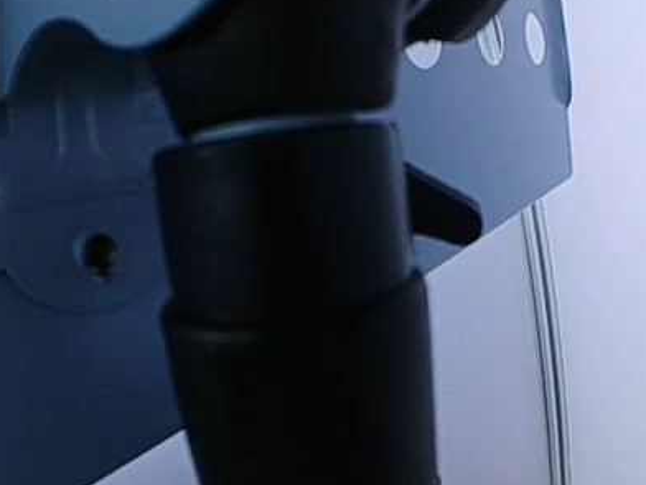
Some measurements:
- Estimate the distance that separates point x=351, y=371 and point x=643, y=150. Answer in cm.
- roughly 63.9 cm
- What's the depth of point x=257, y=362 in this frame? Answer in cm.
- roughly 4.6 cm
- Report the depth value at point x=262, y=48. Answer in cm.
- roughly 4.1 cm
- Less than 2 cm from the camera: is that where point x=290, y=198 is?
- no
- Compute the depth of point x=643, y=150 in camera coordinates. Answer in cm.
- roughly 56.1 cm
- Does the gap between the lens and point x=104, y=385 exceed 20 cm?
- no
